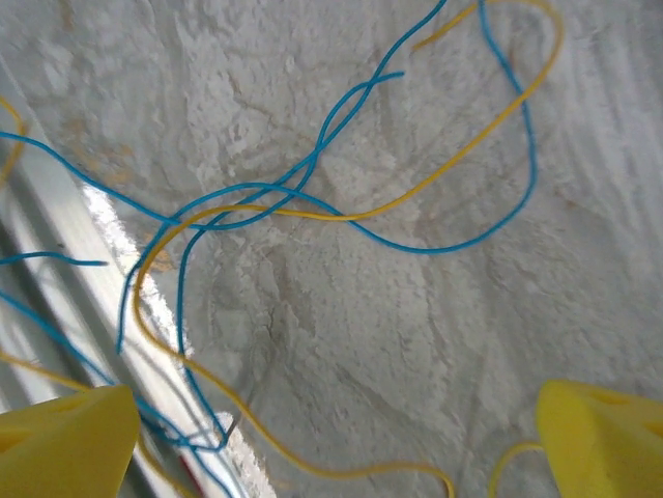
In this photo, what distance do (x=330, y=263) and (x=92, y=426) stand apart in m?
0.098

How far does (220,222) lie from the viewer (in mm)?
157

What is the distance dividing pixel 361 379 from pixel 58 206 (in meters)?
0.133

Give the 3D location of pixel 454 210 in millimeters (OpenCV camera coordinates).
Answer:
(49, -16, 164)

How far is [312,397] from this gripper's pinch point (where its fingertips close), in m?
0.067

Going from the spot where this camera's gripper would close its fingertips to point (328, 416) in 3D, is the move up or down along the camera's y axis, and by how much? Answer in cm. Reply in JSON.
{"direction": "down", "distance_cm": 2.9}

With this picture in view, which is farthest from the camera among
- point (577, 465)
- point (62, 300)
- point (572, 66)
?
point (572, 66)

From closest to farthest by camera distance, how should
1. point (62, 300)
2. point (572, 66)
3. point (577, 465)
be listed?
point (577, 465) < point (62, 300) < point (572, 66)

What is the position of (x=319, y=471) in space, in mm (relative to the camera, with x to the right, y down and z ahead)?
(-5, 85, 154)

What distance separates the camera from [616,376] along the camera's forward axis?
6.46 inches

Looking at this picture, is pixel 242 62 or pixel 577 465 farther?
pixel 242 62

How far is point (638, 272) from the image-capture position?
167mm

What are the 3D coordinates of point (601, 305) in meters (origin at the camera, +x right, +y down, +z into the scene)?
(0.111, 0.023, 0.165)

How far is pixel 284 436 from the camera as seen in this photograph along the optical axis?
0.154 meters

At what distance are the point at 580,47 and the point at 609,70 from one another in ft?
0.052

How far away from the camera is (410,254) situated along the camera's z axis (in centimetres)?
16.2

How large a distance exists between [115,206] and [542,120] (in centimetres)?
17.7

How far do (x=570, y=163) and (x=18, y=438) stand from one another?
196 mm

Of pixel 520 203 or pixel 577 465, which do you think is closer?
pixel 577 465

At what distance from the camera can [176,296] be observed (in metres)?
0.155

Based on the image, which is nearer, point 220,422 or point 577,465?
point 577,465

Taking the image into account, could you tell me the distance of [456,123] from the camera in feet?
0.546

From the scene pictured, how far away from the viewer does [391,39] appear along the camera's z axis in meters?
0.167

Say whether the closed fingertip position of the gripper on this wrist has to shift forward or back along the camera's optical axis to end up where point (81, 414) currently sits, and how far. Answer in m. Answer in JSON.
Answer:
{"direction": "back", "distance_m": 0.017}

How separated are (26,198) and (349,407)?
5.76 inches

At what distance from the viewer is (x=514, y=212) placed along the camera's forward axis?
0.543 feet

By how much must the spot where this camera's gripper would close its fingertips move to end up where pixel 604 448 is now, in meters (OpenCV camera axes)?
(0.048, 0.000, -0.021)
